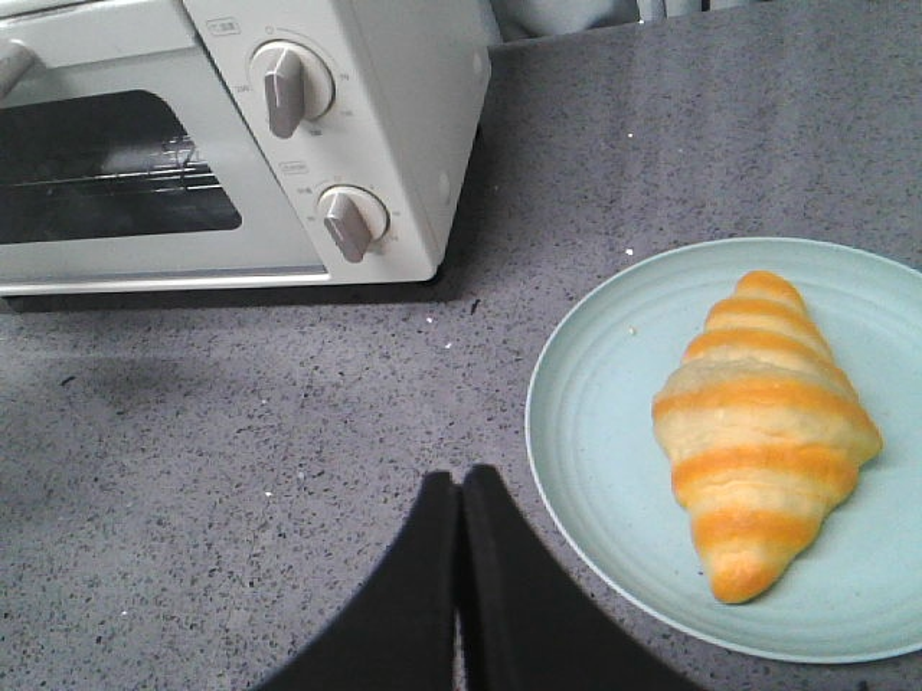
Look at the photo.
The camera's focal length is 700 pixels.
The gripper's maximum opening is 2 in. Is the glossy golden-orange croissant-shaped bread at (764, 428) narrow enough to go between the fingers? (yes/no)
No.
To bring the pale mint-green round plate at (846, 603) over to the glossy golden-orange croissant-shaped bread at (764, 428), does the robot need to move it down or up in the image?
Up.
